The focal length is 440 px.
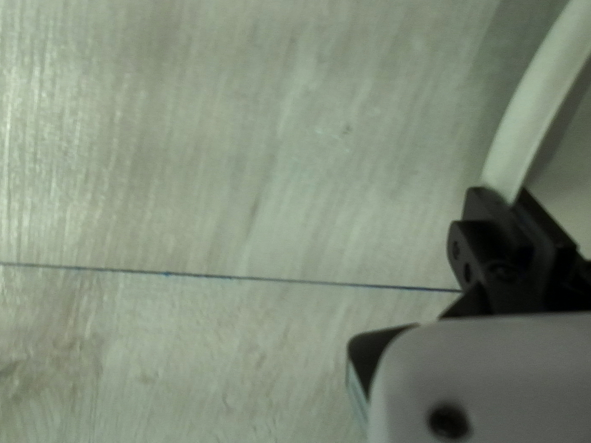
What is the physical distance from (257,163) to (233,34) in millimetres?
62

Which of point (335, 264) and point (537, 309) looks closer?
point (537, 309)

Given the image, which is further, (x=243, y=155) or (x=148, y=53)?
(x=243, y=155)

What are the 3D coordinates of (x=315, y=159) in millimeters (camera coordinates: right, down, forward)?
(11, -33, 237)

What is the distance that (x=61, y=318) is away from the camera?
0.225 m

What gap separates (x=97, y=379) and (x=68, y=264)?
7.3cm

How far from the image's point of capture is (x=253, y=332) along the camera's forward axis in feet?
0.889

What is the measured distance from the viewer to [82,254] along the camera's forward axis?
0.708 feet

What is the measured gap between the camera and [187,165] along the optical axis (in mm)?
216

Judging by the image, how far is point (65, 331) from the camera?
0.748ft

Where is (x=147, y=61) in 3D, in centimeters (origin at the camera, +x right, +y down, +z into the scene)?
(-6.3, -6.9, 19.2)

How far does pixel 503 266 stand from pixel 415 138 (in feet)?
0.481

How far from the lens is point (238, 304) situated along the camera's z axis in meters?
0.258

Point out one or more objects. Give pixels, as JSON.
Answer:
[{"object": "plate", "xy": [540, 106]}]

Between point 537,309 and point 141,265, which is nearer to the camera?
point 537,309

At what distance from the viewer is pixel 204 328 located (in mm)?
257

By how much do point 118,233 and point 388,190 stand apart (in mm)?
148

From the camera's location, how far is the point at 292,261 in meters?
0.260
